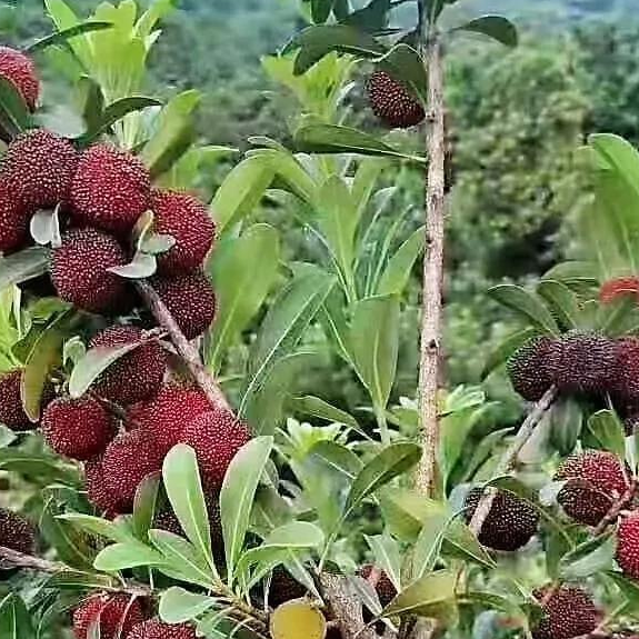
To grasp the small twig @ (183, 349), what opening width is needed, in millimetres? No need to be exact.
It's about 6 mm across.
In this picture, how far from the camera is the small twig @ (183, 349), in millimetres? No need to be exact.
That's 625 mm.
